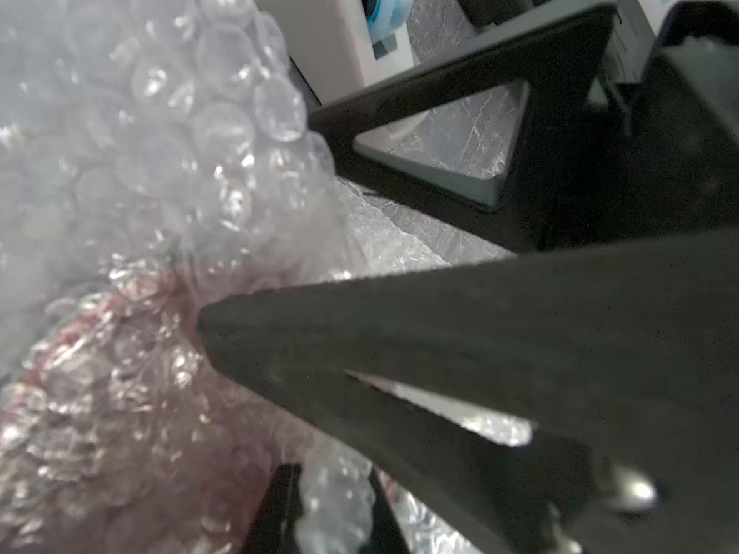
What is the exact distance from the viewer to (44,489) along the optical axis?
0.254 ft

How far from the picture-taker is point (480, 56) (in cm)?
10.0

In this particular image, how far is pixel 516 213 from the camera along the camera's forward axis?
124 millimetres

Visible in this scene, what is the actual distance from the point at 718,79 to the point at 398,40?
0.168 metres

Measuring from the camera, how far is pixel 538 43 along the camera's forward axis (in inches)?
3.83

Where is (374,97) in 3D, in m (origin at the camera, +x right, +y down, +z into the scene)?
(0.001, -0.041, 0.101)

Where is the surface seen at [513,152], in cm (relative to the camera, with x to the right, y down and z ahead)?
(3.7, -3.1, 11.4)

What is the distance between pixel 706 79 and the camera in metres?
0.078

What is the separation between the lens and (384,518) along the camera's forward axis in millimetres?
78

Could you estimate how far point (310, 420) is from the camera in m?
0.085

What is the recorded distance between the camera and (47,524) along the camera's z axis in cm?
7.7

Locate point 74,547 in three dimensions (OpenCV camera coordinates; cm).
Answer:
(-5.9, 5.0, 7.8)

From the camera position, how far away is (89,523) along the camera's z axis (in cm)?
8.0
